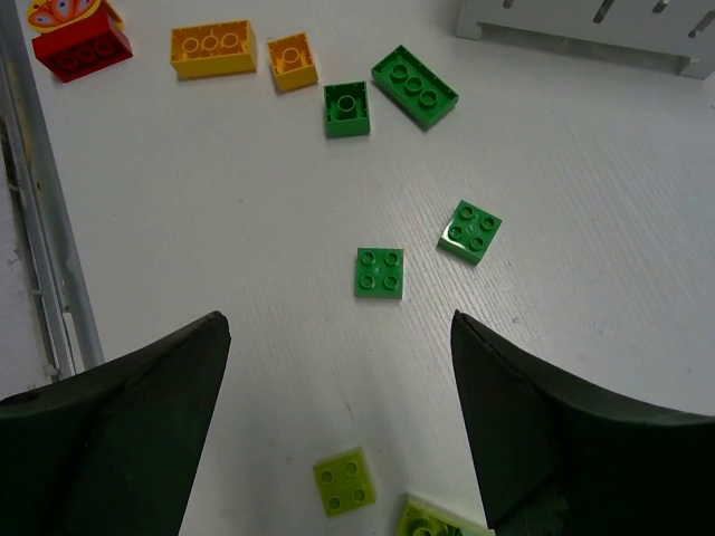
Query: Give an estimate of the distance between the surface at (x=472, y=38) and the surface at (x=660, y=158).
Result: 0.168 metres
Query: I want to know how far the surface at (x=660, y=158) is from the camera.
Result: 0.313 metres
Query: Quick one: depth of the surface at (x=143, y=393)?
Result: 0.091 metres
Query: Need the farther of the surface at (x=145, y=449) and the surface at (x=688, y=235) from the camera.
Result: The surface at (x=688, y=235)
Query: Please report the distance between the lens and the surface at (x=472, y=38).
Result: 0.344 metres
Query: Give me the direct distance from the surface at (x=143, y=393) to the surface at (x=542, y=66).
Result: 0.361 metres
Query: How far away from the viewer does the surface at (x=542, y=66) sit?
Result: 0.336 metres
